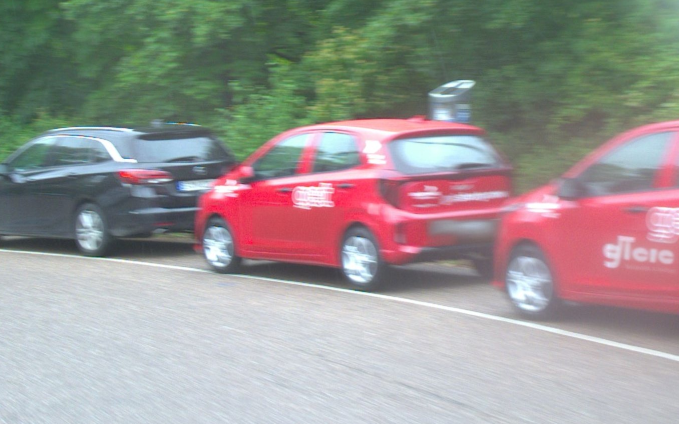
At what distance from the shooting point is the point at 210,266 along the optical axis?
1762cm

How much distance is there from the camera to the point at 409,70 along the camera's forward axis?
75.4 feet

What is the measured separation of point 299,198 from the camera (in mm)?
15914

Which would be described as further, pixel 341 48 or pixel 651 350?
pixel 341 48

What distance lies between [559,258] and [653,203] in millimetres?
1084

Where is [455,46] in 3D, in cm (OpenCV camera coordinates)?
(148, -210, 2194)

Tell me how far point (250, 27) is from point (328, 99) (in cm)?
156

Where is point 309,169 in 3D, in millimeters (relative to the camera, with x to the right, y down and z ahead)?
(-274, -389, 15848)

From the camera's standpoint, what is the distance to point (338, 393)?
9962 mm

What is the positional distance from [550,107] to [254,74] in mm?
5861

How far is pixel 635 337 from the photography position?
11.8 metres

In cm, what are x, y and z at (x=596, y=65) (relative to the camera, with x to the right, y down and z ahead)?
(295, -167, 1974)

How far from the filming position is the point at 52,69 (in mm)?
32170

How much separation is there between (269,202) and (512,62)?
5.89 meters

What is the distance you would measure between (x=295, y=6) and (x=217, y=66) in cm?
181

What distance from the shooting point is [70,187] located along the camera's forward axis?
1981 cm

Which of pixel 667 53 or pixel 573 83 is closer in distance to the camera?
pixel 667 53

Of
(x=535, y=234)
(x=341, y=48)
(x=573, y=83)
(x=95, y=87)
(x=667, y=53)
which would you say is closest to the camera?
(x=535, y=234)

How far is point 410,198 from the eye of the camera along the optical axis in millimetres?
14741

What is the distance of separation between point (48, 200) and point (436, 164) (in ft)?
22.4

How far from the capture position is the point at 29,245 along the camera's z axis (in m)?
21.2

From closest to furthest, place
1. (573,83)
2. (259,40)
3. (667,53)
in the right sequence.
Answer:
(667,53)
(573,83)
(259,40)

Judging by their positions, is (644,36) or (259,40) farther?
(259,40)
